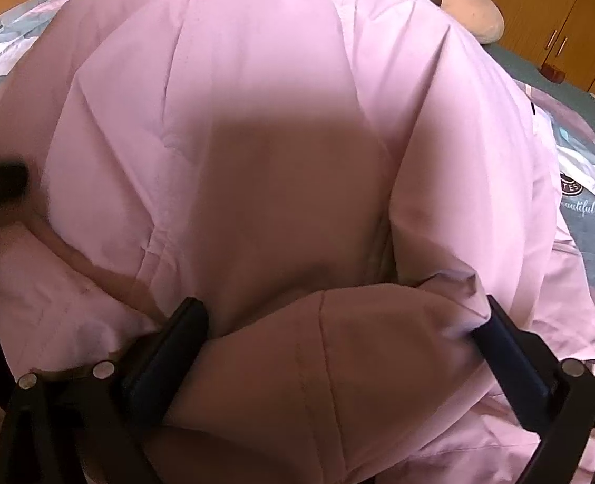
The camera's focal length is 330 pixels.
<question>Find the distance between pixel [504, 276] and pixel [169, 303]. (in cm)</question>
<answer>About 12.4 cm.</answer>
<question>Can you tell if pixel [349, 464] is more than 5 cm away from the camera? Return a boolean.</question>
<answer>True</answer>
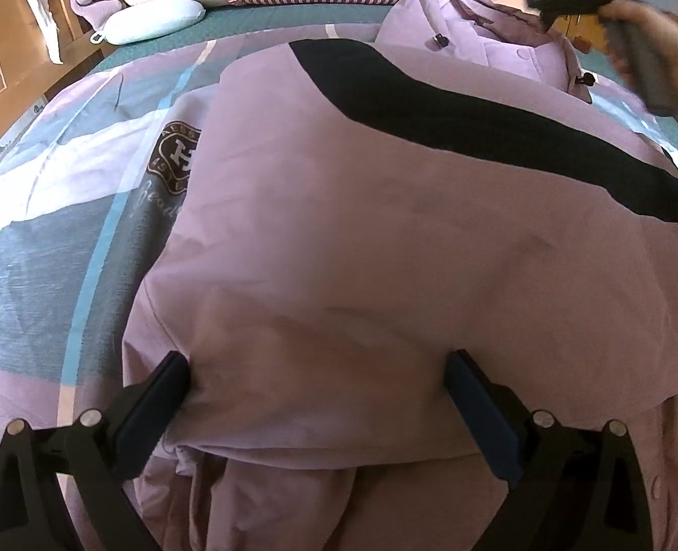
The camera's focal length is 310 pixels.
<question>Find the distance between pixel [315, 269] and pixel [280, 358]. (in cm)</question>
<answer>About 3.1 cm.</answer>
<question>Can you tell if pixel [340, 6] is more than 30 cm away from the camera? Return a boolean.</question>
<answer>True</answer>
